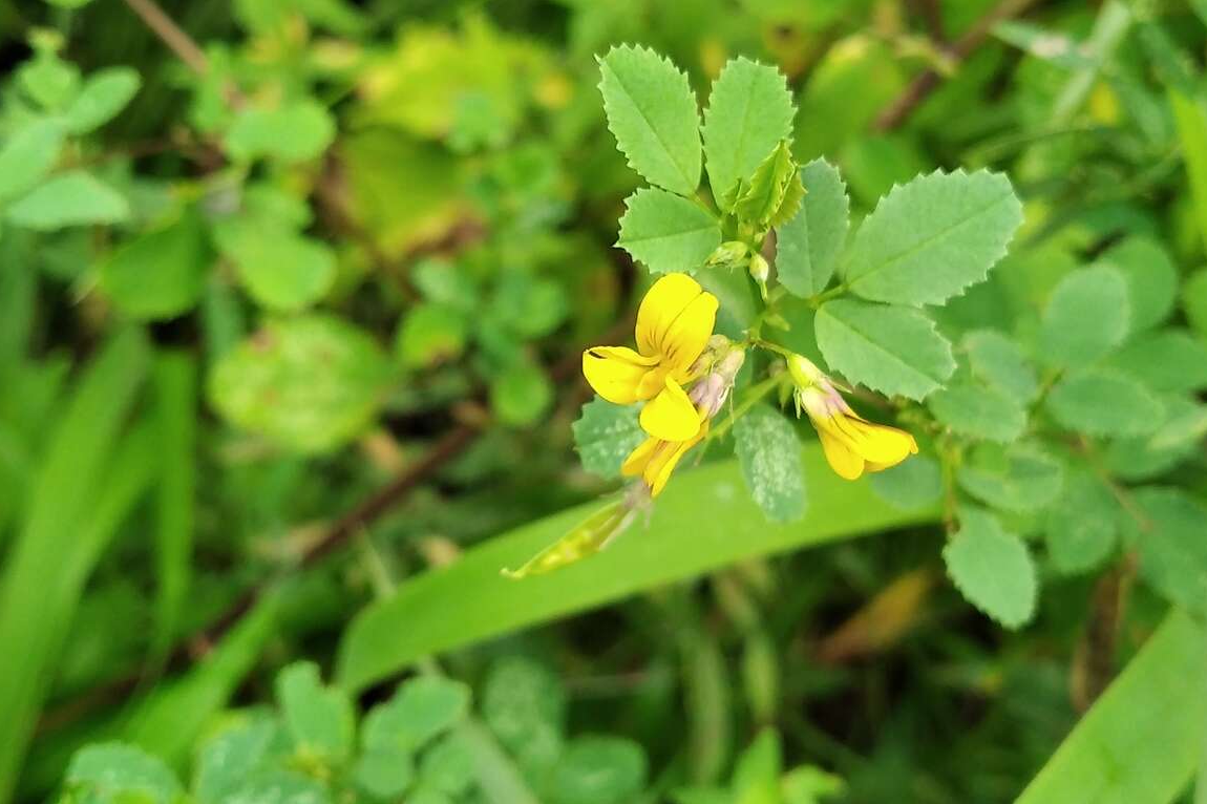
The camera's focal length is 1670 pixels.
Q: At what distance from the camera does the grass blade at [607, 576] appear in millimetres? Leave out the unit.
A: 167
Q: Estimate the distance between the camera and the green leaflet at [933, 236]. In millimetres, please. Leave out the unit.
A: 116
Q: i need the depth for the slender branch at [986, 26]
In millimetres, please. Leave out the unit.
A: 189
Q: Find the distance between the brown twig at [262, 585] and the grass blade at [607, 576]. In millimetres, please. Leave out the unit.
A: 66
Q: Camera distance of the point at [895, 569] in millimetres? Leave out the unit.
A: 228
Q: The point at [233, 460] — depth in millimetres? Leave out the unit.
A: 224
